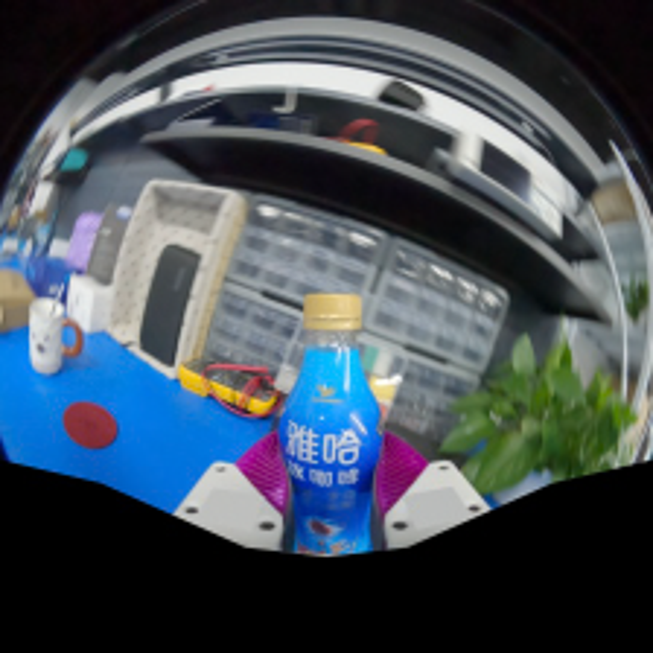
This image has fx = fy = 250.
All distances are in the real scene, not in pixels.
distance from pixel (182, 325) to pixel (252, 153)? Roughly is fine. Reply in plain English.
Answer: ~34 centimeters
table visible? (yes/no)
Answer: Yes.
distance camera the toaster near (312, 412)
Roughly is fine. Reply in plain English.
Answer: I can't find the toaster in this picture.
What depth would a depth sensor at the camera report for the bottle? Roughly is fine. Reply in plain English.
Answer: That's 10 centimeters.
